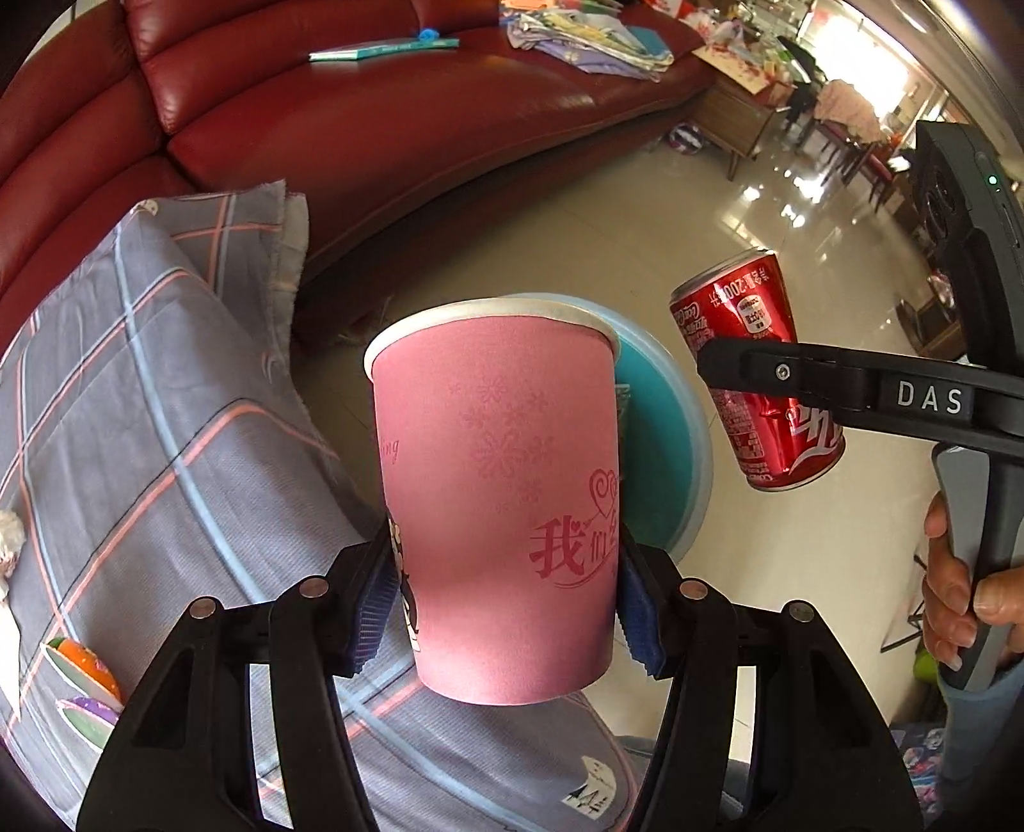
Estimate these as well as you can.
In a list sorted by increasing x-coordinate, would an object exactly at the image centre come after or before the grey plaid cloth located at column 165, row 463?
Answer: after
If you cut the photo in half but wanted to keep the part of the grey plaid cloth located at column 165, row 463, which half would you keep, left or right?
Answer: left
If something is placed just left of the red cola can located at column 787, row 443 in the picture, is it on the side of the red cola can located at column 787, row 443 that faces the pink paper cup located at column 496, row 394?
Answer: yes
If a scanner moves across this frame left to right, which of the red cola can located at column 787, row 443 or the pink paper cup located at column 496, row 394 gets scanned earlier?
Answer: the pink paper cup
